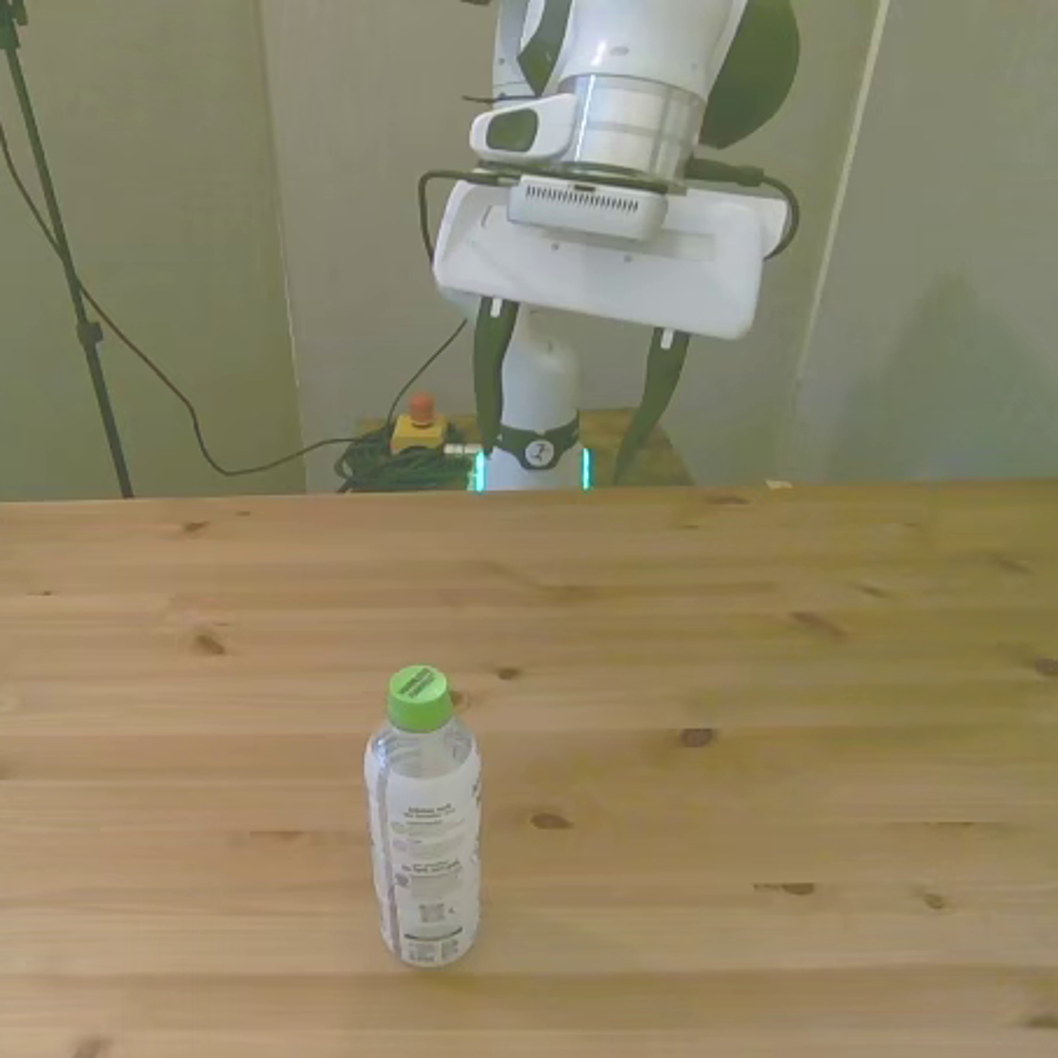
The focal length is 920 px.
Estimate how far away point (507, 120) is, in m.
0.532
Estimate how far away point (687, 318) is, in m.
0.529
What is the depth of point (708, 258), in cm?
51.8
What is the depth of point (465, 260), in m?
0.572
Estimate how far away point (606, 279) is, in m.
0.542
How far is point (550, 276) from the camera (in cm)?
55.4
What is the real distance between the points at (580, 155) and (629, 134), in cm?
2.8
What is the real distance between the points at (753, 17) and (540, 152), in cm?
17.7
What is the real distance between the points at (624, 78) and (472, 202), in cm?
11.0
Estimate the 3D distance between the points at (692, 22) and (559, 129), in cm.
8.4
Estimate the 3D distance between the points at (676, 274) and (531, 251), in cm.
8.7
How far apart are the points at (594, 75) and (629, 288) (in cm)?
11.5
